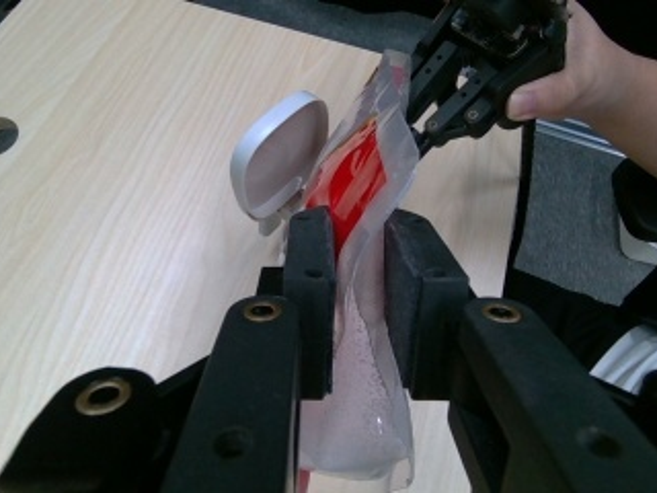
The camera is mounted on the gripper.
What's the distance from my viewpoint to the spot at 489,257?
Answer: 41.2 centimeters
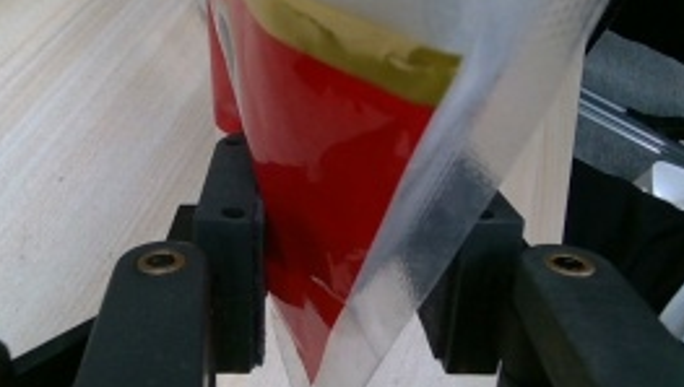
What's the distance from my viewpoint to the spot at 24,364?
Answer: 6.3 centimeters
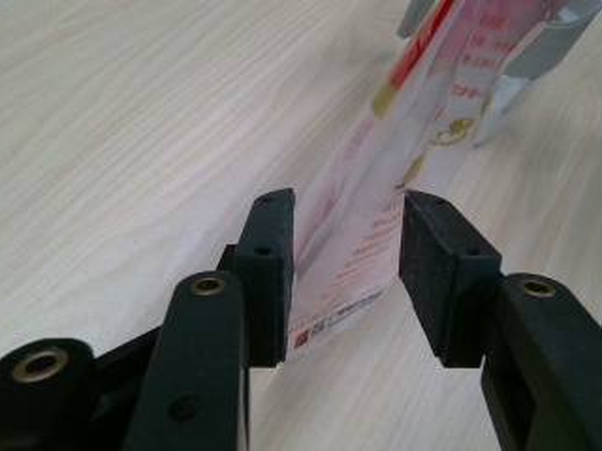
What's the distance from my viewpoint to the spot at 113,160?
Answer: 25.7 centimeters
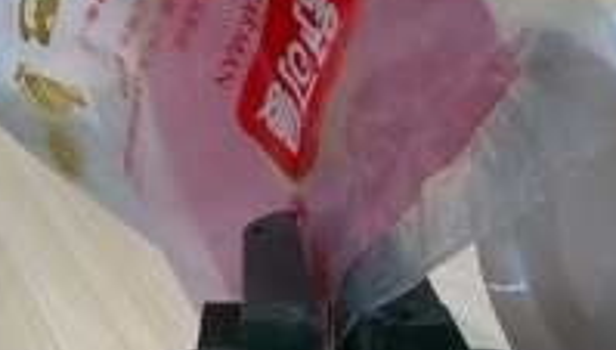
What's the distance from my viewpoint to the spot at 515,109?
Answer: 7.2 centimeters
